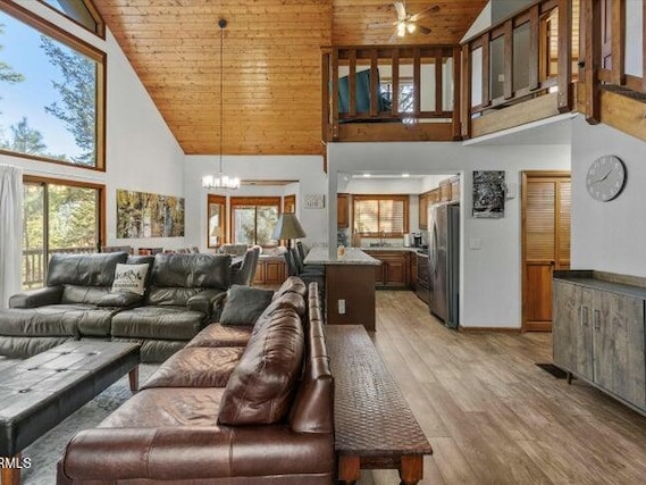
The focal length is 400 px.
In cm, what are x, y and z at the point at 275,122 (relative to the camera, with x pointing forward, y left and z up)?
(832, 100, 250)

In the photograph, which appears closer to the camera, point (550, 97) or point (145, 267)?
point (550, 97)

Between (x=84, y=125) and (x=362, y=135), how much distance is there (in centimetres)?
452

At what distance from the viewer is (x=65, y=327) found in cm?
378

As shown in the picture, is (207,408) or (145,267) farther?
(145,267)

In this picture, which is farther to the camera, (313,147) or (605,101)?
(313,147)

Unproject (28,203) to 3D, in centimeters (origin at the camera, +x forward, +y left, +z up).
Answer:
(542, 406, 53)

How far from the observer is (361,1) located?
22.0 feet

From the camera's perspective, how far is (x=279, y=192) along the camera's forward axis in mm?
11094

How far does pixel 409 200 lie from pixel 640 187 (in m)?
5.89

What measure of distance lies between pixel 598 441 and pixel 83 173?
6.88 metres

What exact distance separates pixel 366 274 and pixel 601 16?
3.27 metres

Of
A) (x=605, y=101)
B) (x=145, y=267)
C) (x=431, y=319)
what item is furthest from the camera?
(x=431, y=319)

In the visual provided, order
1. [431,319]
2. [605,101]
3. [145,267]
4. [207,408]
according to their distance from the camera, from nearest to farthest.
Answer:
[207,408], [605,101], [145,267], [431,319]

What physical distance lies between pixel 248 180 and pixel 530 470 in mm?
7983

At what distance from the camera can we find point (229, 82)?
7.44 meters

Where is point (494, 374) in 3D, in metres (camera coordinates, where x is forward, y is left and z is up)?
(3.68, -1.55, -1.19)

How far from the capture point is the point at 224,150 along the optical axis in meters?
9.01

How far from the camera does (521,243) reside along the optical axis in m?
5.07

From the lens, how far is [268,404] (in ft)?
4.84

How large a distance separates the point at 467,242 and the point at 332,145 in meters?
2.09

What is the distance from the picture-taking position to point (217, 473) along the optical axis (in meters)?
1.38

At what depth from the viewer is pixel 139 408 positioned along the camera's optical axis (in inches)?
73.1
